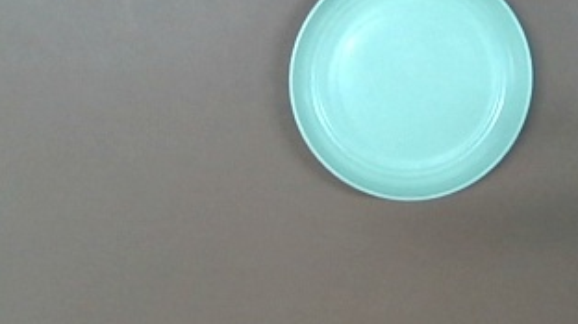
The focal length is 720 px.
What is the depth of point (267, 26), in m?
0.612
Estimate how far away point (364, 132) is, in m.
0.617
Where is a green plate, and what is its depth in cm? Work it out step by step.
Pixel: (410, 80)
Opposite edges: (303, 26), (520, 134)
Size in pixels = √((520 − 303)² + (134 − 26)²) = 242 px
Physical size ≈ 20.0 cm
Depth = focal length × physical size / size in pixels = 720 × 20.0 / 242 = 59.5 cm
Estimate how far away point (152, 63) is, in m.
0.620
